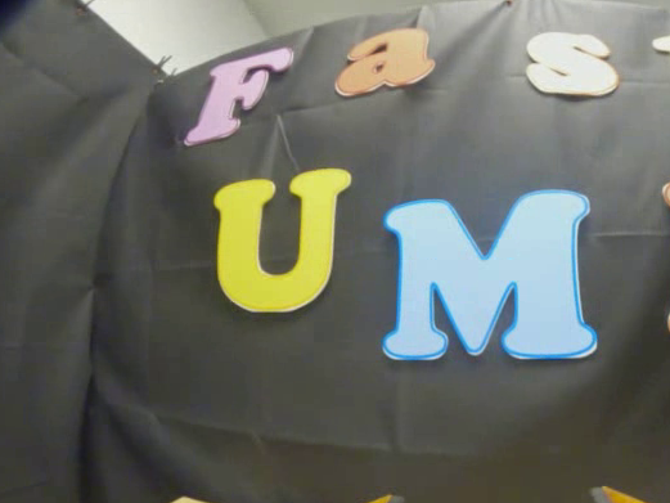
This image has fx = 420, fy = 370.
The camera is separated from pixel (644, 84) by 25.6 in.
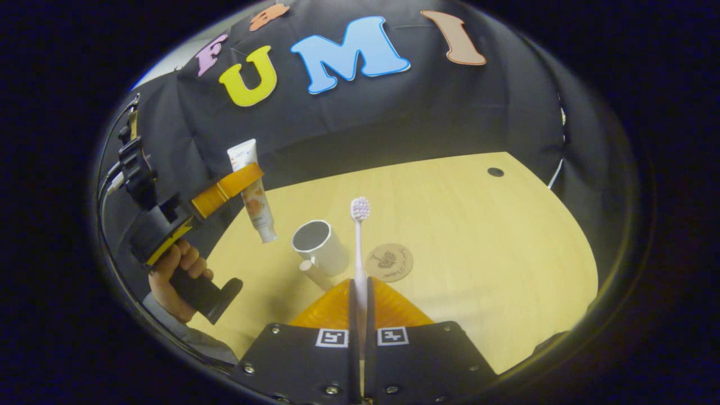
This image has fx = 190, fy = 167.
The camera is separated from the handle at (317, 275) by 9.5 in.
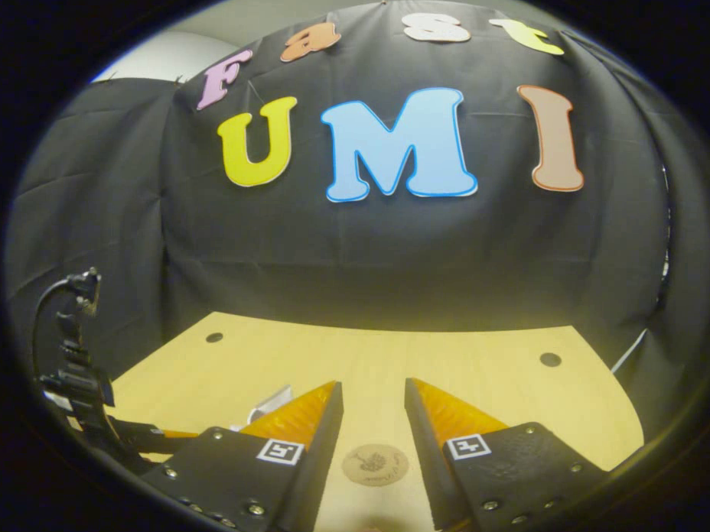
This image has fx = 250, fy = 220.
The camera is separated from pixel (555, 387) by 11.3 in.
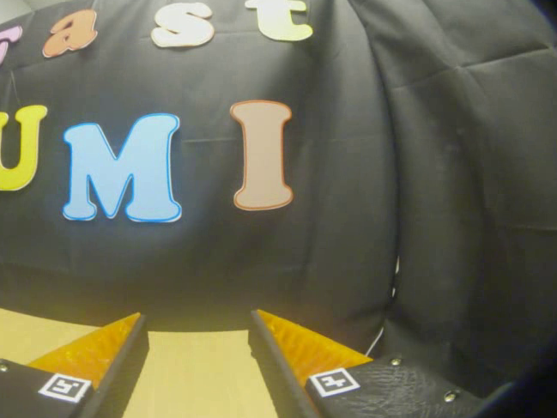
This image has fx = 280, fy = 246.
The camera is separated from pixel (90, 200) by 23.6 in.
